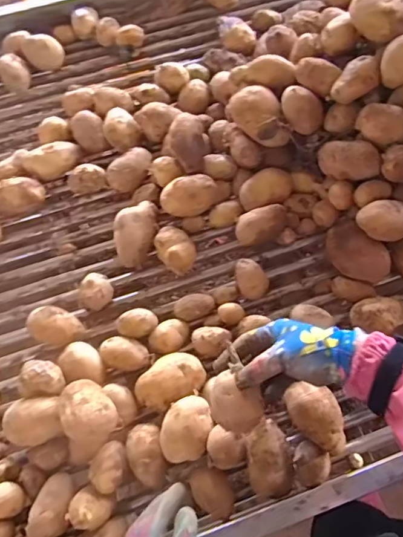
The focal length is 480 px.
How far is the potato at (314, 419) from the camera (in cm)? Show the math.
Endpoints: (301, 382), (334, 456)
Physical span ≈ 10.0 cm
Apparent span = √((334 − 301)² + (456 − 382)²) = 81 px
Distance = focal length × physical span / apparent span = 480 × 10.0 / 81 = 59.3 cm
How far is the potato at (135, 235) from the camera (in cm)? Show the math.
Endpoints: (135, 205), (135, 269)
Physical span ≈ 9.8 cm
Apparent span = 269 − 205 = 64 px
Distance = focal length × physical span / apparent span = 480 × 9.8 / 64 = 73.5 cm
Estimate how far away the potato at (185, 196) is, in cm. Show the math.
Endpoints: (160, 196), (218, 196)
Physical span ≈ 8.9 cm
Apparent span = 218 − 160 = 58 px
Distance = focal length × physical span / apparent span = 480 × 8.9 / 58 = 73.7 cm
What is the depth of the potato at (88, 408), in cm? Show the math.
Endpoints: (87, 379), (87, 444)
Physical span ≈ 7.8 cm
Apparent span = 444 − 379 = 65 px
Distance = focal length × physical span / apparent span = 480 × 7.8 / 65 = 57.6 cm
